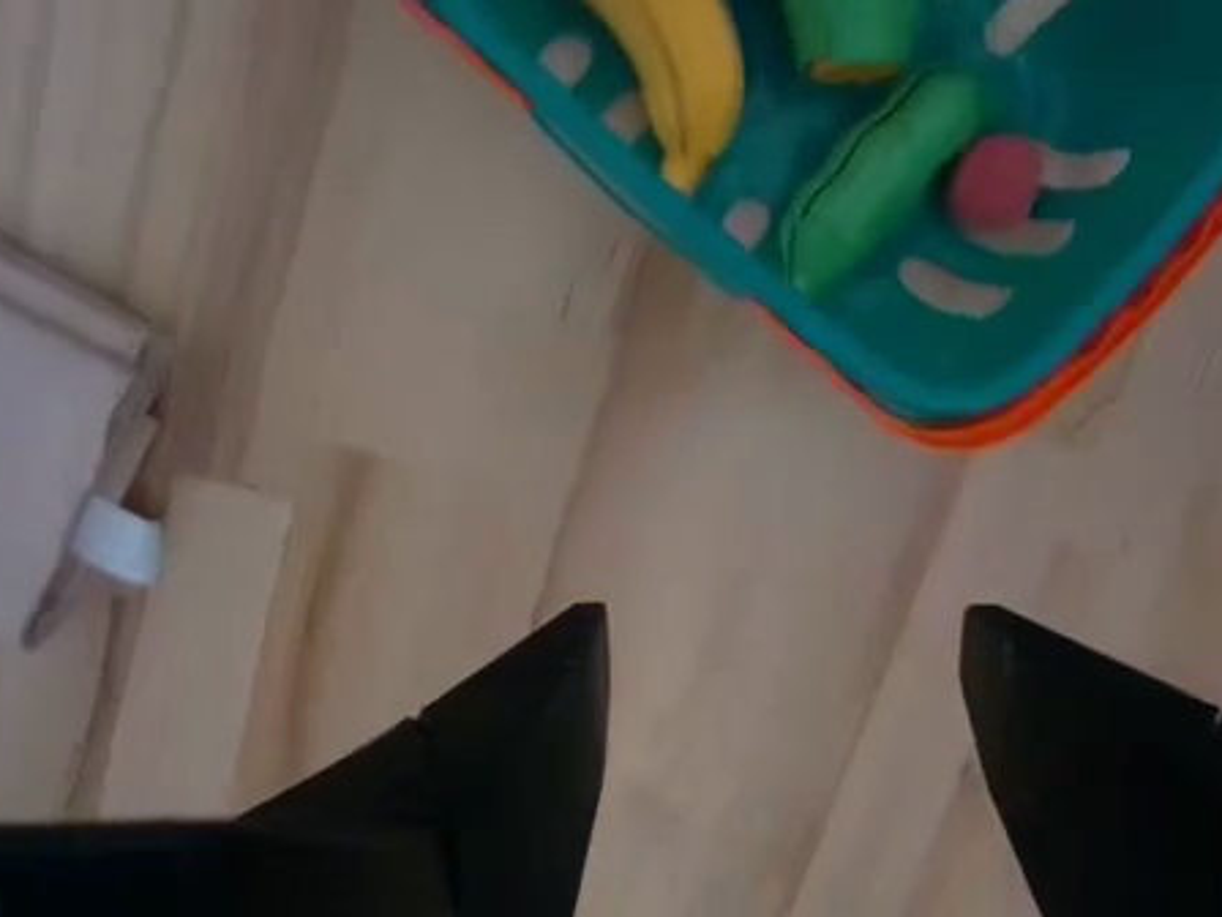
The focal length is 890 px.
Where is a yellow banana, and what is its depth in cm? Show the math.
Position in the image: (677, 77)
Edge pixels: (641, 95), (740, 50)
Span in the image = sqrt((740 - 641)^2 + (95 - 50)^2) = 109 px
Physical span ≈ 3.3 cm
Depth = focal length * physical span / span in the image = 890 * 3.3 / 109 = 26.9 cm
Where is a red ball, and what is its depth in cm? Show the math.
Position in the image: (996, 181)
Edge pixels: (950, 184), (1043, 184)
Span in the image = 1043 - 950 = 93 px
Physical span ≈ 3.0 cm
Depth = focal length * physical span / span in the image = 890 * 3.0 / 93 = 28.7 cm
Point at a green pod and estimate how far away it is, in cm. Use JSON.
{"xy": [879, 178], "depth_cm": 28.6}
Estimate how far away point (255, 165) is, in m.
0.288
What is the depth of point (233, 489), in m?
0.310
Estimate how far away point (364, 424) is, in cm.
30.9
